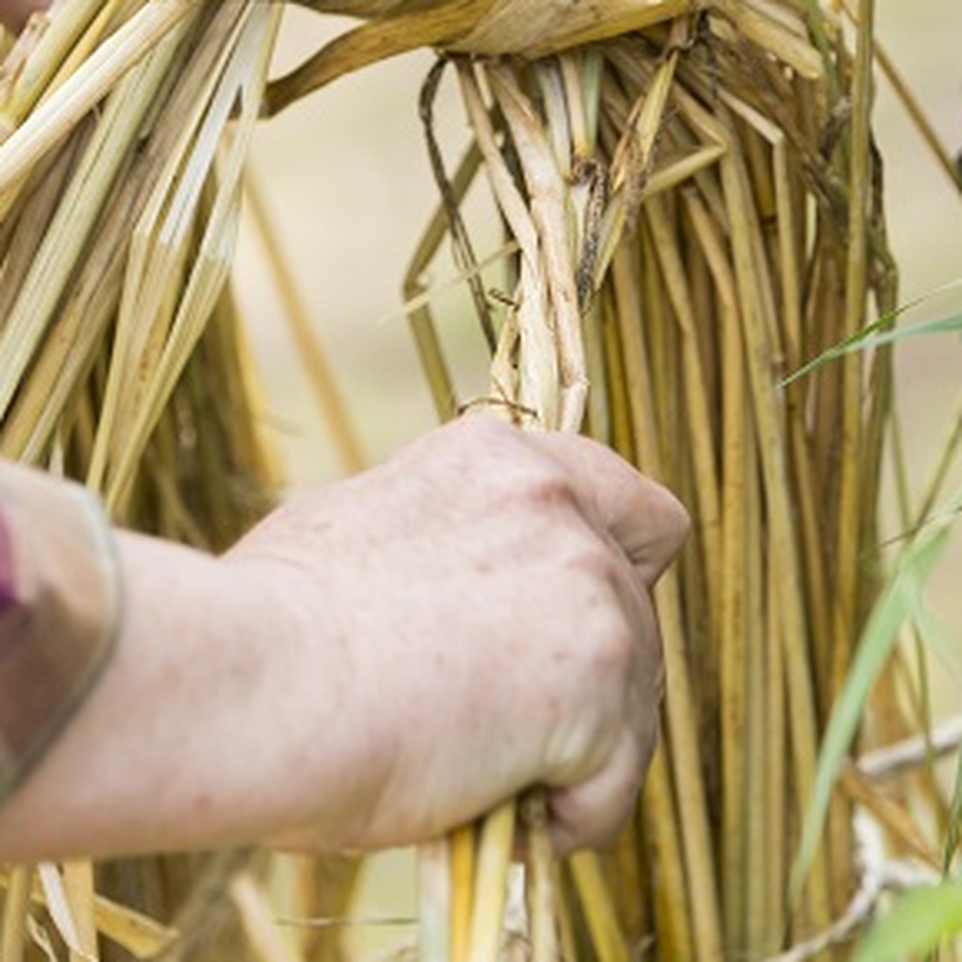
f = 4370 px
Let me know the depth of the green leaf at (864, 678). Use mm. Say it as you would aloud.
nine hundred ninety millimetres
